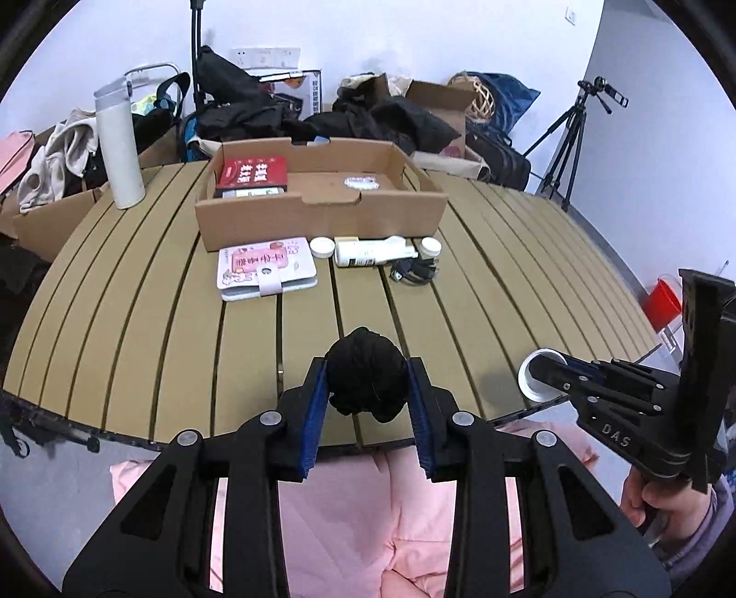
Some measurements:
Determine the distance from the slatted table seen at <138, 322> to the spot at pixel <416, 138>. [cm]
61.2
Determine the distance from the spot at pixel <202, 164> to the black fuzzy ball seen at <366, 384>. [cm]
57.2
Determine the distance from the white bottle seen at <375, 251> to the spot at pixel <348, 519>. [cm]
26.8
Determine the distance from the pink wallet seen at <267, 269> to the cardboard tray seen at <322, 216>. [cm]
9.1
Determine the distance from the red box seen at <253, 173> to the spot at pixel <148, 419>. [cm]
35.9
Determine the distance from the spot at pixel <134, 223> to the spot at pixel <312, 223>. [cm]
29.7
